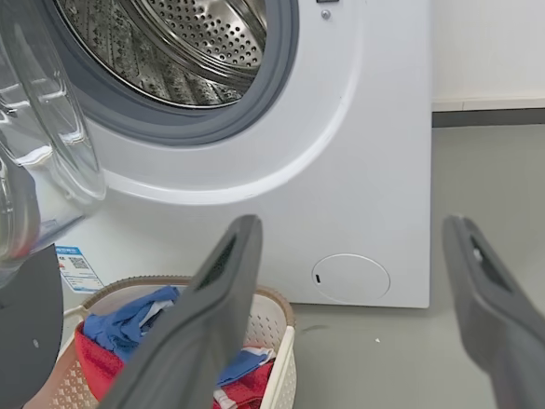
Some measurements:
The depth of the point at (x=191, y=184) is 0.63 metres.
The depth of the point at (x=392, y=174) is 0.52 metres.
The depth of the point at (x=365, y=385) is 0.62 metres.
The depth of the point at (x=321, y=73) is 0.48 metres.
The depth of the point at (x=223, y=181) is 0.61 metres.
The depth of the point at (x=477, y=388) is 0.57 metres.
